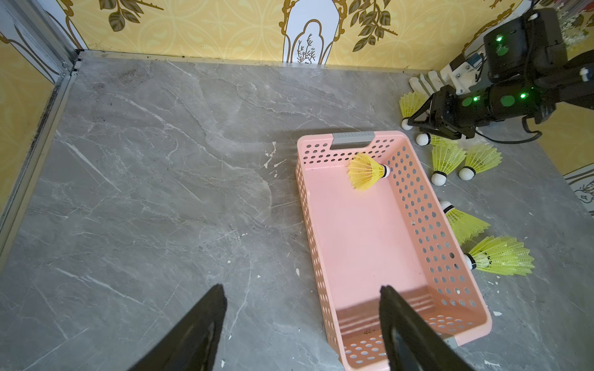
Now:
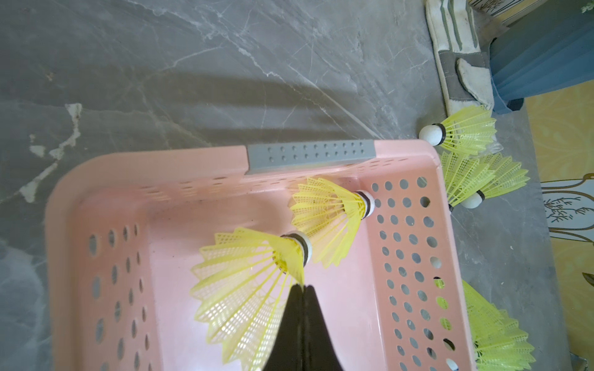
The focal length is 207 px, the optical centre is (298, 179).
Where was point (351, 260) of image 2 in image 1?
[383, 199]
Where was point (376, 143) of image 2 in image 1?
[374, 132]
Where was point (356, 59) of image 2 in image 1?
[371, 113]
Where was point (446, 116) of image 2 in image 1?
hidden
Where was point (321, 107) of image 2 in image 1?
hidden
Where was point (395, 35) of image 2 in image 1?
[392, 99]
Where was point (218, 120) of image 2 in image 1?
hidden
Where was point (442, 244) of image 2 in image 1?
[418, 170]
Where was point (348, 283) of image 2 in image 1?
[383, 210]
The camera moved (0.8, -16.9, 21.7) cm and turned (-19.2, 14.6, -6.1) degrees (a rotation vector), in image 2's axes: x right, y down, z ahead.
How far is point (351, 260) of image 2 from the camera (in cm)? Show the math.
Match in image 1: (383, 199)
Lens distortion: small
Corrected for the turn = (383, 199) rotated by (19.2, -14.6, 6.1) degrees = (328, 135)
Disparity in y = 135 - 260 = -125 px
Pixels from centre = 135 - 179 = -44 px
Depth = (focal length * move down - pixels from centre * move ahead) / disparity = (207 * (-16.9) - (-44) * 21.7) / (-125) = (-3498.3 - (-954.8)) / (-125) = -2543.5 / (-125) = 20.3 cm
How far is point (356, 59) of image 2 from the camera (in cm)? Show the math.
Match in image 1: (371, 113)
Lens distortion: small, but non-square pixels can throw off triangulation
Depth by eye ~ 24.5 cm
